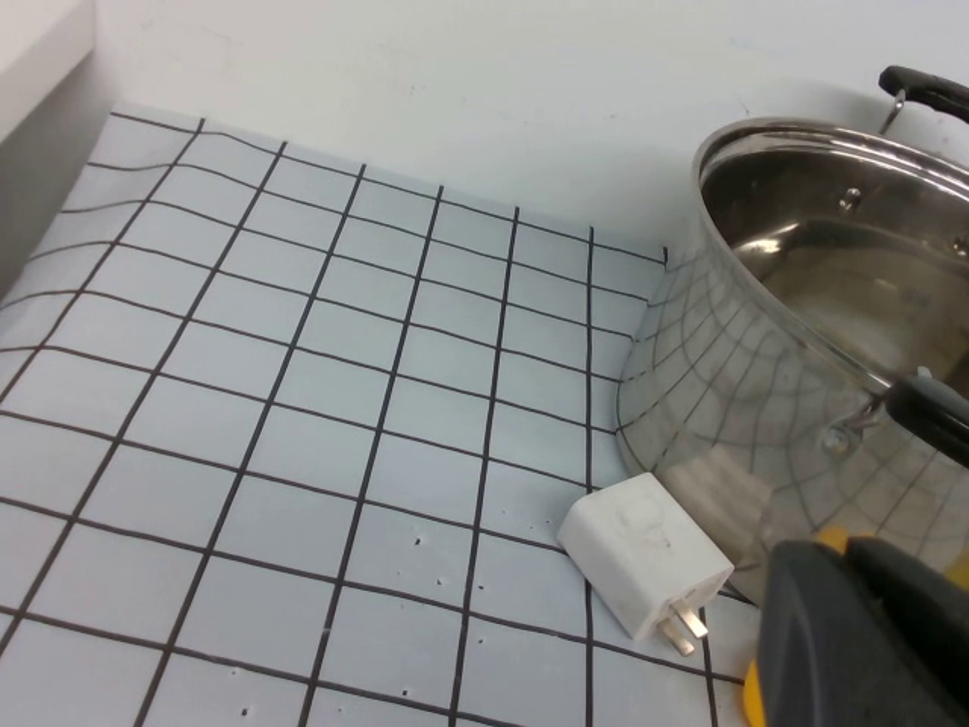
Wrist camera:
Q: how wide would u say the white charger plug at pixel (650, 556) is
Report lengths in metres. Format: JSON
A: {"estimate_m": 0.048}
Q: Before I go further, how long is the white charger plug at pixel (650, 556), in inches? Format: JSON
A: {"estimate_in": 2.8}
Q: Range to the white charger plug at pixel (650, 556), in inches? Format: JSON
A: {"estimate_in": 13.6}
